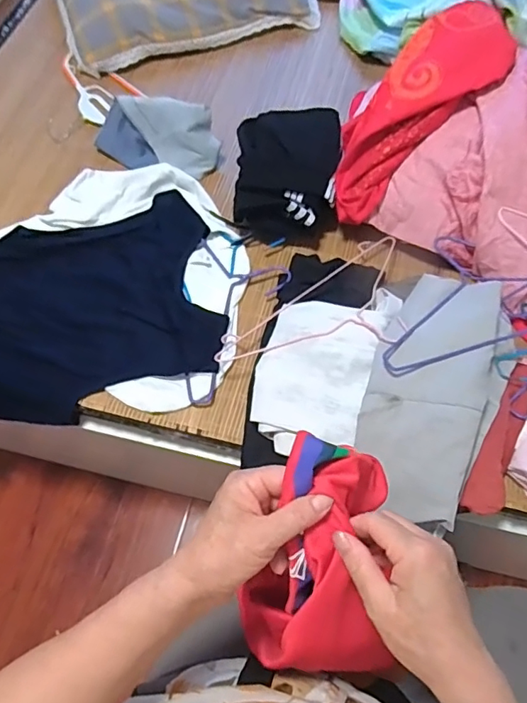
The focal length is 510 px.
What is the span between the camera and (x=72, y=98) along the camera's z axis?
1.06 meters

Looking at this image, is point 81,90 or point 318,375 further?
point 81,90

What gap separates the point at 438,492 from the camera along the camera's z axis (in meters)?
0.59

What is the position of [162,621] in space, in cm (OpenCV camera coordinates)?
(-7.0, 18.7, 33.8)

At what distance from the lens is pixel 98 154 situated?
104.5 centimetres

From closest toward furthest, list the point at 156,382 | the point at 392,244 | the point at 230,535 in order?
the point at 230,535, the point at 156,382, the point at 392,244

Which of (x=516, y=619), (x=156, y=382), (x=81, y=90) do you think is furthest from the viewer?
(x=81, y=90)

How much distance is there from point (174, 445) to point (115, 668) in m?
0.46

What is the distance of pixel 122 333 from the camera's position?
0.81 meters

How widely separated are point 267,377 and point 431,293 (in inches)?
10.63

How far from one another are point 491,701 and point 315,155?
30.59 inches

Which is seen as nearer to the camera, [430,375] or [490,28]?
[430,375]

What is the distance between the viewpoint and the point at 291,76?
1.12 metres

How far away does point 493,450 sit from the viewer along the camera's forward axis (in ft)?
2.14

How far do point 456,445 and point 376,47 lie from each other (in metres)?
0.88

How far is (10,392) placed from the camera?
2.708 ft

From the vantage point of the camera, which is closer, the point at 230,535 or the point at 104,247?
the point at 230,535

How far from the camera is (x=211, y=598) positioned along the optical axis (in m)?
0.34

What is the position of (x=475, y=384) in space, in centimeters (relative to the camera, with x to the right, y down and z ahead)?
(27.3, 4.3, 64.6)

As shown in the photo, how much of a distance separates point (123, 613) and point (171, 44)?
1125 millimetres

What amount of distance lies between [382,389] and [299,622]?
1.123 ft

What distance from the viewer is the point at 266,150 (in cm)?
83.6

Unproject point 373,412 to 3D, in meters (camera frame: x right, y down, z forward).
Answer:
(0.142, 0.080, 0.648)
